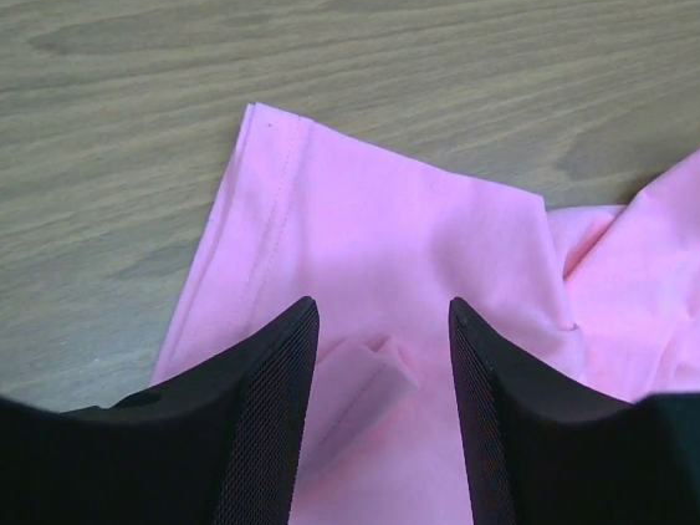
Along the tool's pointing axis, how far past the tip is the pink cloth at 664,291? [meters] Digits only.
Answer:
0.039
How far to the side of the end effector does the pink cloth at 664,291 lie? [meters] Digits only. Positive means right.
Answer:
+0.121
